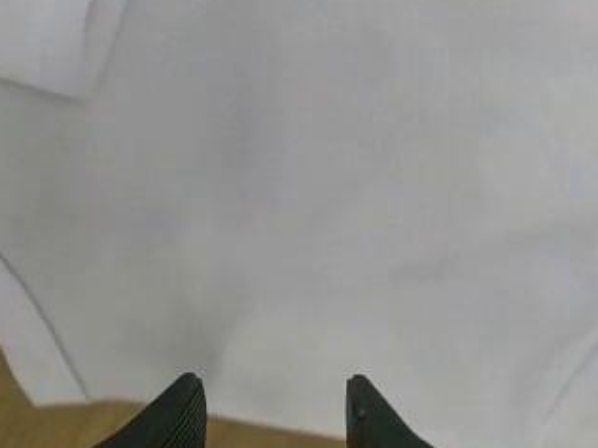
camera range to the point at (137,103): 17 cm
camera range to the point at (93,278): 19 cm
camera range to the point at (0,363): 20 cm
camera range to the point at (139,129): 17 cm
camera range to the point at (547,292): 19 cm
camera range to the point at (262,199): 18 cm
